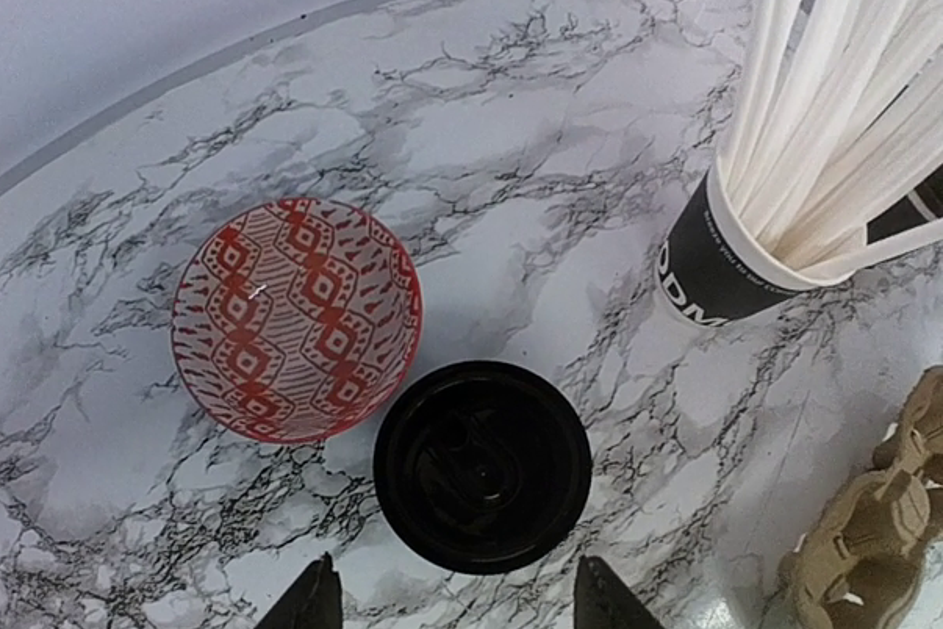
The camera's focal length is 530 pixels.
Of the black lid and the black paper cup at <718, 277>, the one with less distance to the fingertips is the black lid.
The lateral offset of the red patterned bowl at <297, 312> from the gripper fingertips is 84mm left.
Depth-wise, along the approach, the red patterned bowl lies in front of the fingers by 188mm.
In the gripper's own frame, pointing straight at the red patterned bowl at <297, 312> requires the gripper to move down.
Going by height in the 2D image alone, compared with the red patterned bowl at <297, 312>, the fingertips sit lower.
